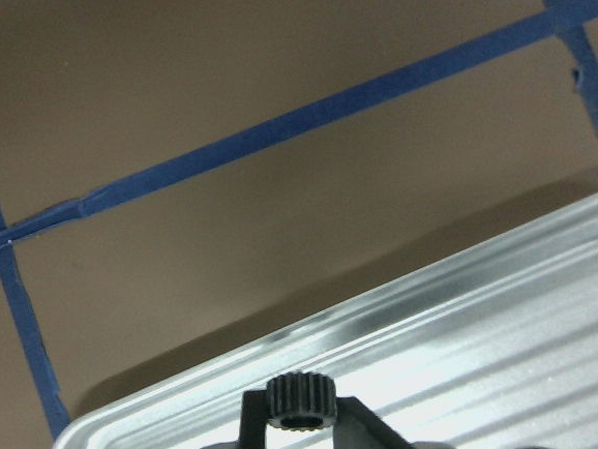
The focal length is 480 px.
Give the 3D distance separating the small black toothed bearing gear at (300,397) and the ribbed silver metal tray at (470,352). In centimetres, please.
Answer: 7.4 centimetres.
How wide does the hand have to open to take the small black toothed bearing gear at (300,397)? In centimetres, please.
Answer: 2.1 centimetres.
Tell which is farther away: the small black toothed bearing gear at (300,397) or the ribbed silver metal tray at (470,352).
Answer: The ribbed silver metal tray.
